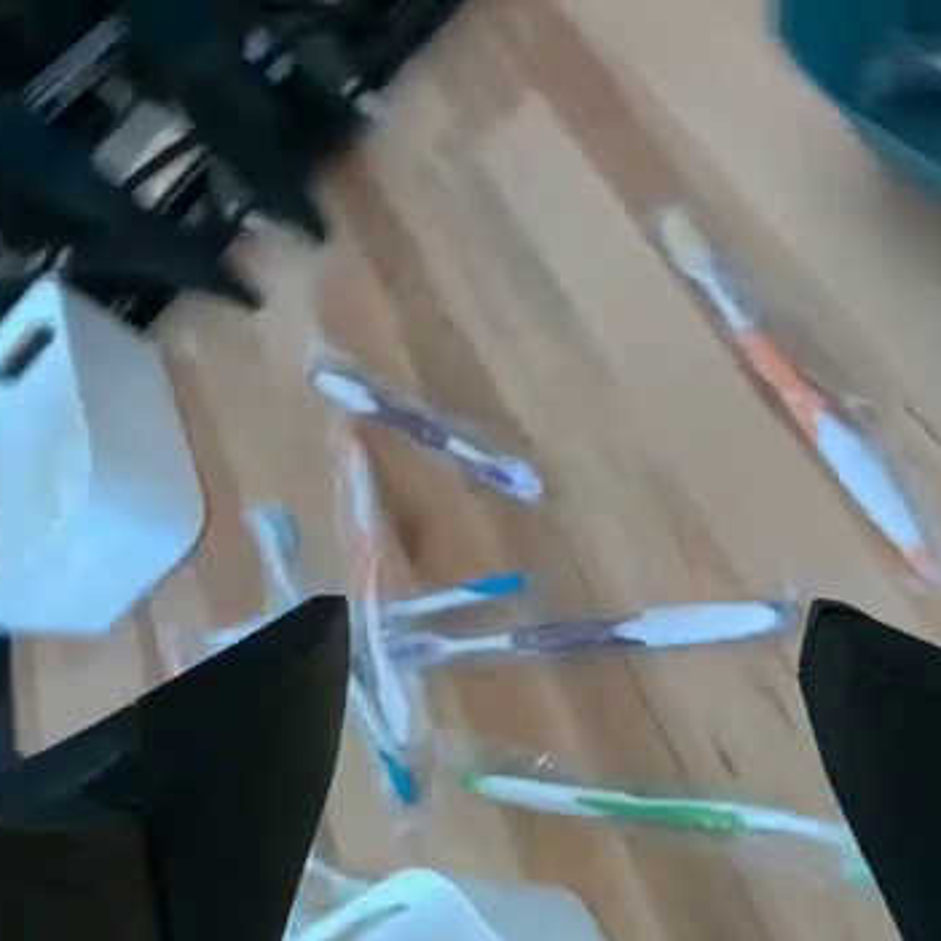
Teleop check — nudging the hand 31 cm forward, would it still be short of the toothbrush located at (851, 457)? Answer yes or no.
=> no
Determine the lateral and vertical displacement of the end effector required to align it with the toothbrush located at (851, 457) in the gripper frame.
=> 4.5 in to the right, 1.7 in down
